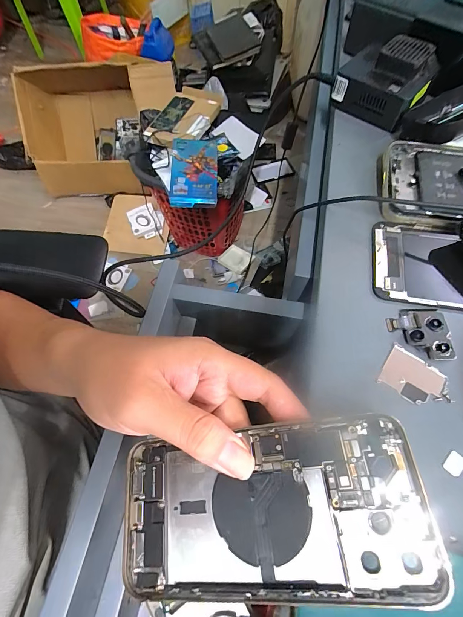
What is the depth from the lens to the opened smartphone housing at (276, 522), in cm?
15.7
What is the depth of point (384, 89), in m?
0.269
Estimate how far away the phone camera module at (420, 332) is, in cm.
20.6
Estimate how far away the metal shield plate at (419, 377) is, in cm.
19.6
